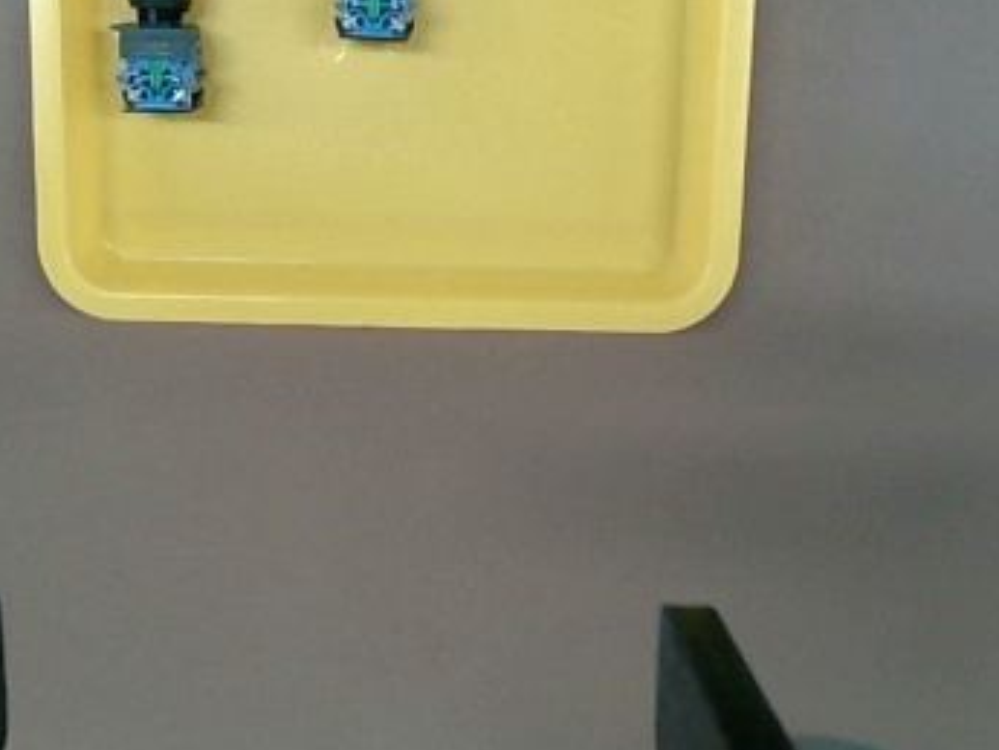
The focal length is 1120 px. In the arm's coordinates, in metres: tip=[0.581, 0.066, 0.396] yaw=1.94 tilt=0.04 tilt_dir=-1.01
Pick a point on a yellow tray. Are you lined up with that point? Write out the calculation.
Yellow tray: at (528, 166)
Going straight down, the gripper lands at: (417, 242)
Error right in the image: about 0.055 m
Error up in the image: about 0.038 m
Image right, in the arm's axes = (cos(yaw), sin(yaw)) = (cos(1.94), sin(1.94)) = (-0.361, 0.933)
Image up, in the arm's axes = (-sin(yaw), cos(yaw)) = (-0.933, -0.361)
Move = error right * image right + error up * image up = 0.055 * (-0.361, 0.933) + 0.038 * (-0.933, -0.361) = (-0.055, 0.038) m
New position = tip + move = (0.581, 0.066) + (-0.055, 0.038) = (0.526, 0.104) m
Distance to move = sqrt((-0.055)^2 + 0.038^2) = 0.067 m
Lined up (within 0.02 m)? 0.067 >= 0.02, so no
